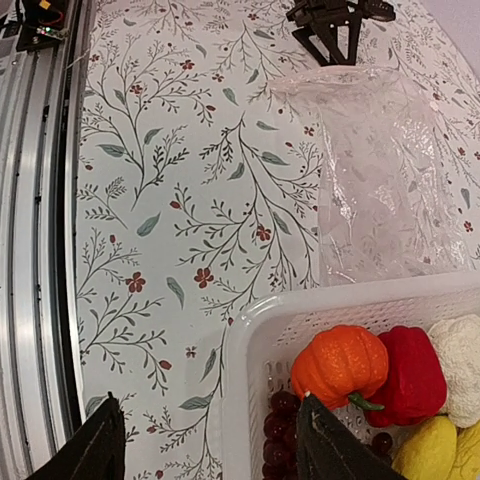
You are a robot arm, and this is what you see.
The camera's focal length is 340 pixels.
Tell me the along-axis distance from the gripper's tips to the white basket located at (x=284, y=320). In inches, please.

4.2 in more.

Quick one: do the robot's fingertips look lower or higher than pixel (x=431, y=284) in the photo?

The robot's fingertips are lower in the photo.

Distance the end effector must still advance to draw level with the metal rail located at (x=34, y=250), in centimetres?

About 21.5 cm, forward only.

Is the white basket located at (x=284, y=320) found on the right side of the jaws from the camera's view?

yes

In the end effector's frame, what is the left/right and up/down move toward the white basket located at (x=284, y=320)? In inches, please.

Go 2.0 in right and 2.0 in down.

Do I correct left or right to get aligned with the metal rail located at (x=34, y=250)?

Should be left.

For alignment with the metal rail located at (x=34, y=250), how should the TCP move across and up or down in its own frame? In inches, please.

Move 6.7 in left and 2.2 in down.

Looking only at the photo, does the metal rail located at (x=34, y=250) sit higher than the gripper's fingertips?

Yes.

